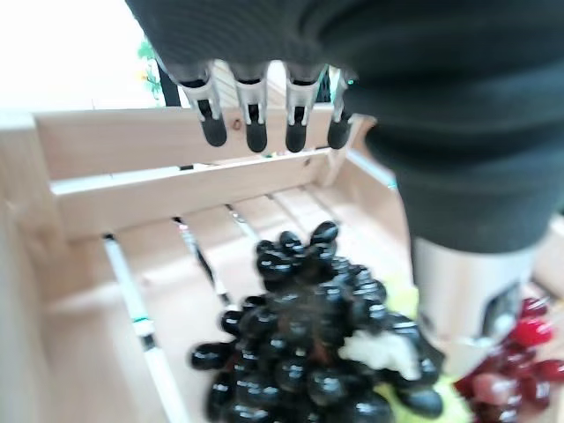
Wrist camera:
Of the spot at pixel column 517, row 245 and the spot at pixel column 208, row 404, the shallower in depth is the spot at pixel column 517, row 245.
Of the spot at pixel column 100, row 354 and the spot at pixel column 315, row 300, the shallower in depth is the spot at pixel column 315, row 300.
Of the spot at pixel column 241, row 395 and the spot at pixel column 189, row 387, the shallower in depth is the spot at pixel column 241, row 395.
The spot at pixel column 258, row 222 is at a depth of 330 millimetres.
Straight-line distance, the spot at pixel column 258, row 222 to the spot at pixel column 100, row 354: 191 millimetres.
